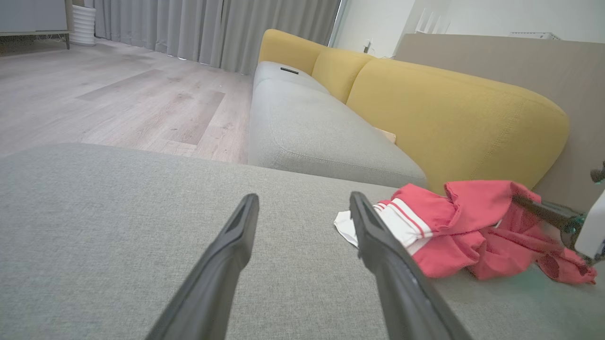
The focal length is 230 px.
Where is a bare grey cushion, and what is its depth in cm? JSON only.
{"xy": [312, 138], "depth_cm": 67.3}
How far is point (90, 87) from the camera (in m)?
1.40
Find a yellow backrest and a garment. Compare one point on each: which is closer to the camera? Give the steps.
Yellow backrest: pixel (479, 130), depth ≈ 67.5 cm
Garment: pixel (467, 229), depth ≈ 26.6 cm
Depths: 26.6 < 67.5
Closer to the camera: garment
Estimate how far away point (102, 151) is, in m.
0.33
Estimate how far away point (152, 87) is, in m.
1.74
